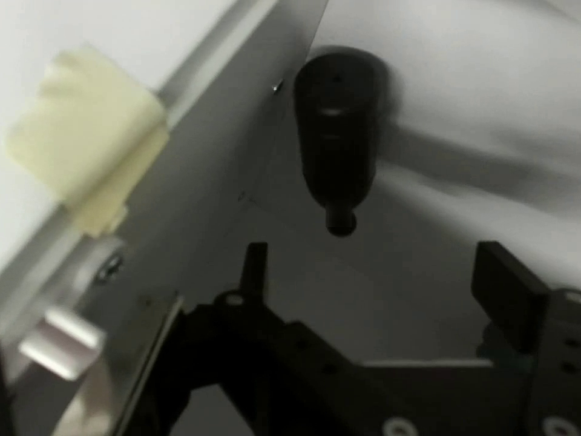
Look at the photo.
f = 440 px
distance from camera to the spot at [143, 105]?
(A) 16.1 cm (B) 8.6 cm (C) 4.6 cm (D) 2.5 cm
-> B
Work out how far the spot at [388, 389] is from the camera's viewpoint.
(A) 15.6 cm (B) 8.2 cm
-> B
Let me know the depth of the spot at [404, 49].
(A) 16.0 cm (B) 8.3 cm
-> A
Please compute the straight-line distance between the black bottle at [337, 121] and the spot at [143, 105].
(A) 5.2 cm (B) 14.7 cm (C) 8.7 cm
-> C
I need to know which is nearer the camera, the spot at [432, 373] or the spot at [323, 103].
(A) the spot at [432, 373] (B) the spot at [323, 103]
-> A
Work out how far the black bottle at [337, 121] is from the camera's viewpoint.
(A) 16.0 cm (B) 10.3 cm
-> A
